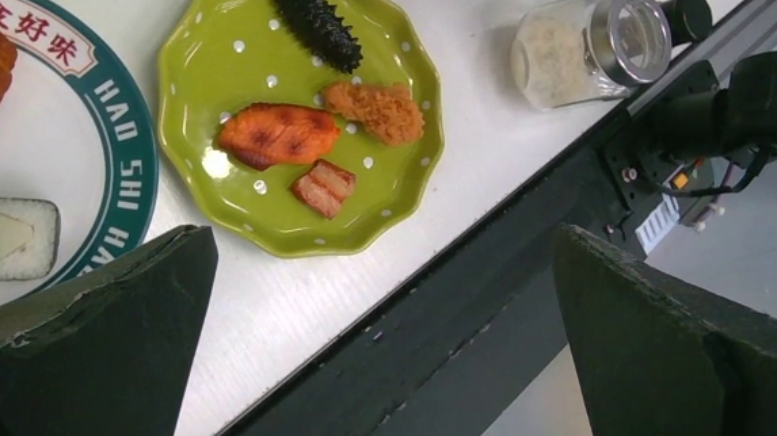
Estimate the distance from the camera to the patterned plate at x=75, y=175. Say it as you would aloud.
three hundred twenty-four millimetres
distance left right from fingers to the patterned plate at x=75, y=175? Say it as you would aloud.
left one hundred seventy-one millimetres
